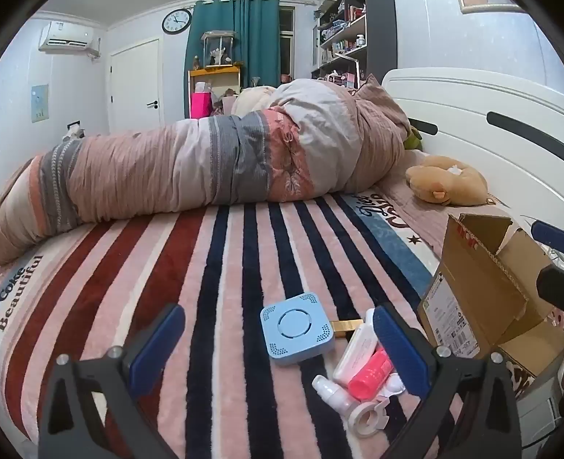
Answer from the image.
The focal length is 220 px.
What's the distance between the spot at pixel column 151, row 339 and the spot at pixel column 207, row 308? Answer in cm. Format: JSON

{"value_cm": 25.2}

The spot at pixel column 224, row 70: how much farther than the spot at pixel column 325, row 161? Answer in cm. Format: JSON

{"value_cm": 152.1}

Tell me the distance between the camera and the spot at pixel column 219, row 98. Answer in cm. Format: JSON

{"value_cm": 229.3}

